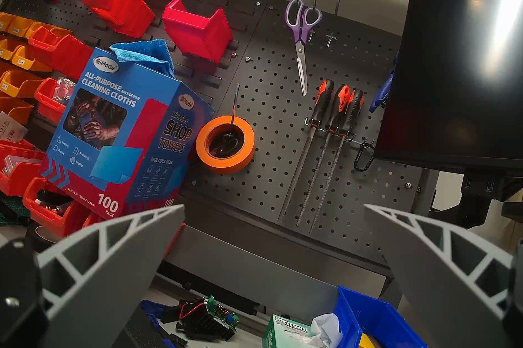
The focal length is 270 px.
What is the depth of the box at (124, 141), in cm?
41.3
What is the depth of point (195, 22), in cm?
49.8
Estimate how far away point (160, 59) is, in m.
0.474
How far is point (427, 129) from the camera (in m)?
0.323
